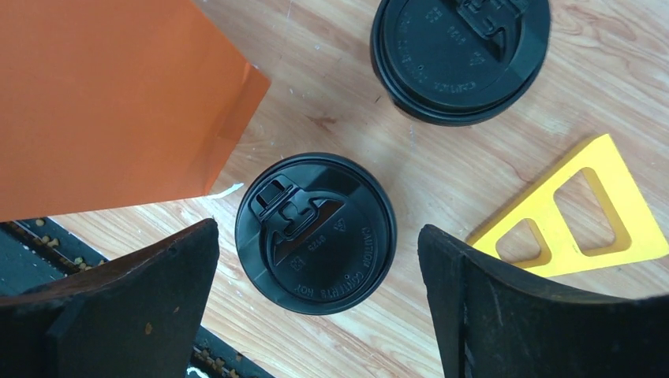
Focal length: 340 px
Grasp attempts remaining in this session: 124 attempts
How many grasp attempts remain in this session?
124 attempts

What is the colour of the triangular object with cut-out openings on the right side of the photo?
Yellow

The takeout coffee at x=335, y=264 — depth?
Its depth is about 0.177 m.

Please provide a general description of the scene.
The view looks down on a wooden-looking surface holding two lidded cups, one of which lies between two dark gripper fingers. A triangular object with openings rests on the right, and a large flat-sided object occupies the upper left. Part of a dark item is visible at the lower left.

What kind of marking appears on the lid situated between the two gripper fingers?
Raised lettering and small symbols

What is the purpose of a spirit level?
A spirit level is used to check whether a surface is horizontal or vertical.

